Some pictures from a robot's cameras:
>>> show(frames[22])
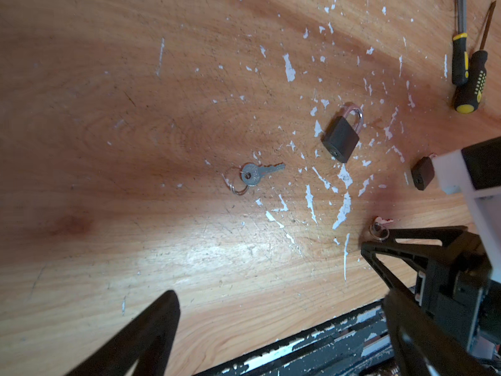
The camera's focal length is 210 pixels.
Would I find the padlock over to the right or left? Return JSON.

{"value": "right"}

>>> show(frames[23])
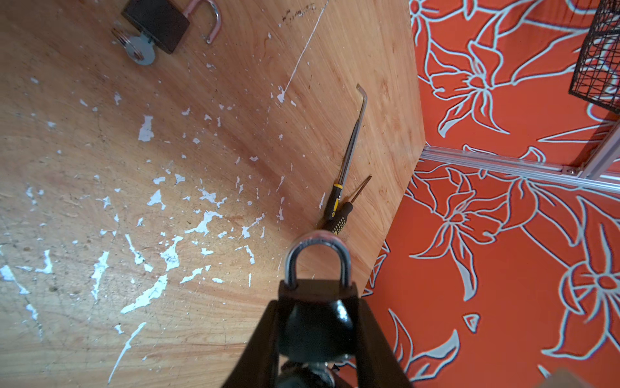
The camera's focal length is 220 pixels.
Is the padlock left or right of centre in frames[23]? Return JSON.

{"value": "left"}

